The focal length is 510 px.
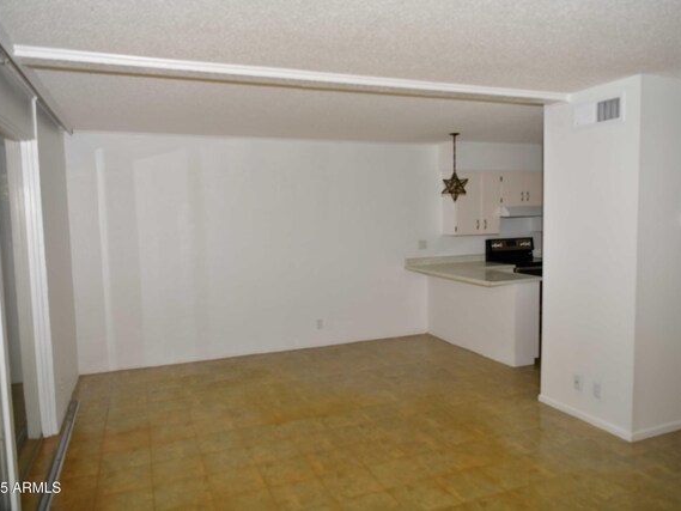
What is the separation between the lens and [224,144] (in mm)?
5526

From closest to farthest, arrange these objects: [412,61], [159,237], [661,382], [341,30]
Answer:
[341,30] < [412,61] < [661,382] < [159,237]

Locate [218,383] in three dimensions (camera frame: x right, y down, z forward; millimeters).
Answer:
(-1143, 1201, 4831)

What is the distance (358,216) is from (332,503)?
151 inches

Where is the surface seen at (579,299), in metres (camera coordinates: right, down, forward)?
(1.76, 0.32, 3.69)

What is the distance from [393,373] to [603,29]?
3.53 metres

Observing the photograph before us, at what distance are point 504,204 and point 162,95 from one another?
446cm

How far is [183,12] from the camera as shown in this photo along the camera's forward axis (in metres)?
2.15

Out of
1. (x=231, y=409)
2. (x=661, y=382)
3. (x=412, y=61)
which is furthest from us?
(x=231, y=409)

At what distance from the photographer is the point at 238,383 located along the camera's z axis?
4825 mm

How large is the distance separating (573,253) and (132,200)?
13.6 feet

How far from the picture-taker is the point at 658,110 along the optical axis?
3.24 meters

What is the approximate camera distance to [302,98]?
3770 mm

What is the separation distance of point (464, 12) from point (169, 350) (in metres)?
4.55

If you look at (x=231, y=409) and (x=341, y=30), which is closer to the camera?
(x=341, y=30)

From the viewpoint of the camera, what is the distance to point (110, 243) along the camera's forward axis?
520 centimetres

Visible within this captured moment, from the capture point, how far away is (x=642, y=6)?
6.82ft

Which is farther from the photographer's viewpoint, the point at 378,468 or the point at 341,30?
the point at 378,468

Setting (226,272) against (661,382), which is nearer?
(661,382)

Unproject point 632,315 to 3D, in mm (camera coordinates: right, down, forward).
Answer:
(1920, 393, 3291)

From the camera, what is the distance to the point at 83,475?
317cm

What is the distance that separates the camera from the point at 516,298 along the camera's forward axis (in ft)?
16.5

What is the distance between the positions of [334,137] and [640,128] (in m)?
3.18
